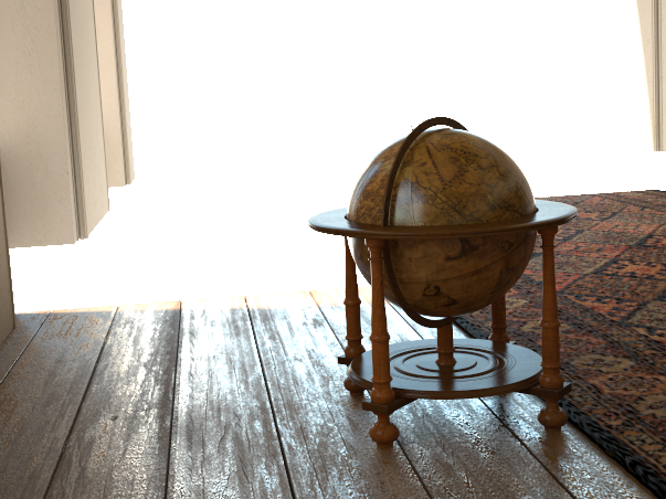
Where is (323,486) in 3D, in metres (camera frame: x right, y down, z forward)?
(-0.04, 0.96, 4.02)

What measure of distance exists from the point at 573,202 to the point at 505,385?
864 centimetres

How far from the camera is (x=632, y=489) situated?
385 centimetres

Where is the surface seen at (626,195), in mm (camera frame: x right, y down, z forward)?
(3895, -714, 13086)

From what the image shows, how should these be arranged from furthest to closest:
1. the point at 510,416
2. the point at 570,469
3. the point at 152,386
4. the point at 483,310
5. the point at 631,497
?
1. the point at 483,310
2. the point at 152,386
3. the point at 510,416
4. the point at 570,469
5. the point at 631,497

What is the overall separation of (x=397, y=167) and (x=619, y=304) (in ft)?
10.1

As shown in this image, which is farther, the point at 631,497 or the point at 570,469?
the point at 570,469

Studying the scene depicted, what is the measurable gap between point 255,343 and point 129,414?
4.89 ft

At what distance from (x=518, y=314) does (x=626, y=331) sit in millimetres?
814

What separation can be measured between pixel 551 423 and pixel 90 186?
362 inches

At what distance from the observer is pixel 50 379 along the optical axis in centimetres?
576

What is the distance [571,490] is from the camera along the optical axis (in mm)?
3861

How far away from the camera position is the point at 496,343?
515 cm

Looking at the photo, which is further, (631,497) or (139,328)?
(139,328)

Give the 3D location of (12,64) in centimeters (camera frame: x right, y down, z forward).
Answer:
(-366, -211, 1101)

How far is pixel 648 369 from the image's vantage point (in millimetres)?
5308

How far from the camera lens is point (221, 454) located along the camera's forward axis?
14.5 ft

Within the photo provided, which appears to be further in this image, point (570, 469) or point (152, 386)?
point (152, 386)

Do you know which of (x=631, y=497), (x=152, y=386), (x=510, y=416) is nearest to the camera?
(x=631, y=497)

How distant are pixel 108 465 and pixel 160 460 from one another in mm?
228

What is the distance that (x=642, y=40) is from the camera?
21.1 m

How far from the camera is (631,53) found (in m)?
21.7

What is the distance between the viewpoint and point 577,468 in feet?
13.4
